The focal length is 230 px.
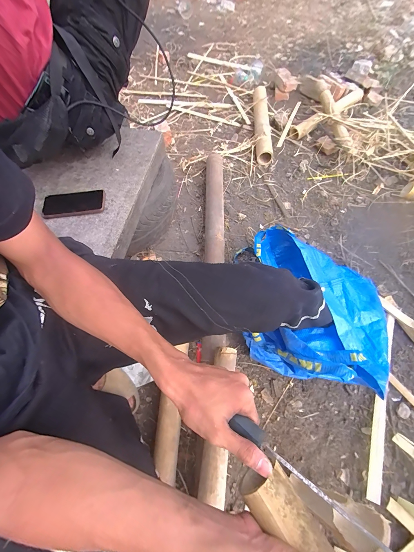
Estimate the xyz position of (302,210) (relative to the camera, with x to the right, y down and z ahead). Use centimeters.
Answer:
(40.1, -27.4, 97.6)

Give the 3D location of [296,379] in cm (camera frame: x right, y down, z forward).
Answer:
(26.7, 31.0, 69.2)

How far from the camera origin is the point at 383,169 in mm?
1044

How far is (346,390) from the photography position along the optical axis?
0.686 metres

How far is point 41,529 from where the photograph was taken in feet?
0.742

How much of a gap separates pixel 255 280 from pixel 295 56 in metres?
1.771

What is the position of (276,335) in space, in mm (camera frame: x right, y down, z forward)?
(185, 159, 621)

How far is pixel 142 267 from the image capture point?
382 mm

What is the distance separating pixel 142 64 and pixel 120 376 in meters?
1.732

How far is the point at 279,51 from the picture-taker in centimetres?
145.7

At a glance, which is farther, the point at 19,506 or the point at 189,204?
the point at 189,204

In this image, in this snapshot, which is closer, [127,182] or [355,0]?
[127,182]

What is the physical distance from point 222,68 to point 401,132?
1.010m

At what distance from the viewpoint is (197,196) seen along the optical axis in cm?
100.3

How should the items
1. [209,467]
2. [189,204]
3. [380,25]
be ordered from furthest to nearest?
1. [380,25]
2. [189,204]
3. [209,467]

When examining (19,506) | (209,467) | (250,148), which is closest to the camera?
(19,506)

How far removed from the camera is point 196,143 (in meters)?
1.152

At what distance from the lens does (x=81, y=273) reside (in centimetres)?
31.8

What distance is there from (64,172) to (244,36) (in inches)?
65.88

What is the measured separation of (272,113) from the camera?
3.932 ft

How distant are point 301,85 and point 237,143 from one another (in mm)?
590

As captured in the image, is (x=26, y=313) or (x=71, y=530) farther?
(x=26, y=313)

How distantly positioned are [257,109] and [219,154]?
1.226 feet
